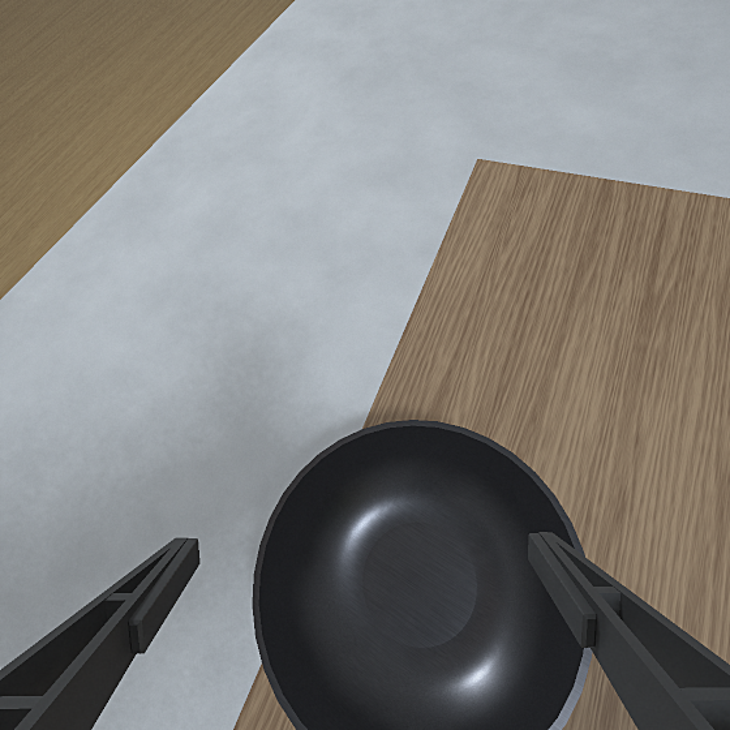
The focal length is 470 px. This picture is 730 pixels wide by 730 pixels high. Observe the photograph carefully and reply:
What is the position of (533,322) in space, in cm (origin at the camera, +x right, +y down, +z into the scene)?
(10.2, -2.6, 28.2)

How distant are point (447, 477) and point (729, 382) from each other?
6.31 inches

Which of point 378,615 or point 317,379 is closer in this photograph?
point 378,615

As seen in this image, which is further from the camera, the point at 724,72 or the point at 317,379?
the point at 724,72

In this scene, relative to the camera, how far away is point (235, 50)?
2.109 m

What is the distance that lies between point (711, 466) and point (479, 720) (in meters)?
0.163

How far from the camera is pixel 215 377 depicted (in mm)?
302

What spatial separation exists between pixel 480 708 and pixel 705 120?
0.394 metres

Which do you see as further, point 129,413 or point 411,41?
point 411,41

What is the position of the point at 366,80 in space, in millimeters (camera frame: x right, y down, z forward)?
(2, -250, 410)

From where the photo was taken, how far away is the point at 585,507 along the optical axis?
234 mm

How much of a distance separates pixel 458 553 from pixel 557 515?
5.7 centimetres

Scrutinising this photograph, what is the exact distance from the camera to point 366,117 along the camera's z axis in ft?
1.273

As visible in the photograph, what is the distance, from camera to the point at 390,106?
0.390 metres

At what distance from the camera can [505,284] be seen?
0.974ft

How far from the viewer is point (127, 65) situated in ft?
7.207

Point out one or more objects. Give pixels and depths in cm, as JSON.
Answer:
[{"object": "bowl", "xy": [415, 588], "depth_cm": 22.6}]

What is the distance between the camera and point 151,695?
0.229 meters
